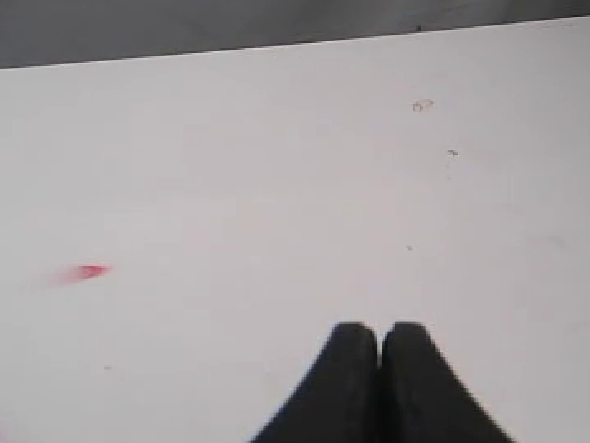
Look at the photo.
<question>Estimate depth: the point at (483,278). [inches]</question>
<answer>15.6</answer>
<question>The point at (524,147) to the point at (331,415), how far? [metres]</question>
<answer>0.428</answer>
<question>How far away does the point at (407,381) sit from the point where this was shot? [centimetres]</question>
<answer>9.7</answer>
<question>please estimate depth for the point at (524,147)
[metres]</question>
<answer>0.489</answer>
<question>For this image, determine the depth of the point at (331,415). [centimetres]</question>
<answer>8.8</answer>
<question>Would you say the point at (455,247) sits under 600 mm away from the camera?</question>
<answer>Yes.</answer>
